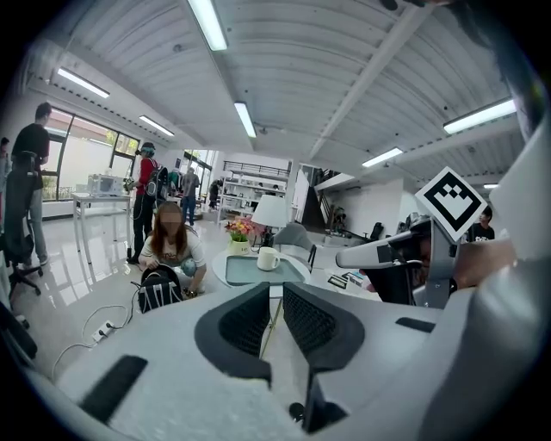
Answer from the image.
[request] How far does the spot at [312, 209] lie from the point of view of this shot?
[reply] It's 228.4 in away.
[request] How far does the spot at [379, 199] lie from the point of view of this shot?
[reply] It's 169.3 in away.
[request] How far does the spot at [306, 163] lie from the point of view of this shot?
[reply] It's 162.8 in away.
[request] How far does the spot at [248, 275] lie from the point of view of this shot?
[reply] It's 20.5 in away.
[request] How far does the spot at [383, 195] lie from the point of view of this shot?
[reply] It's 162.3 in away.
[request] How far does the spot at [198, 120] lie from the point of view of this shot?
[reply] It's 101.4 in away.
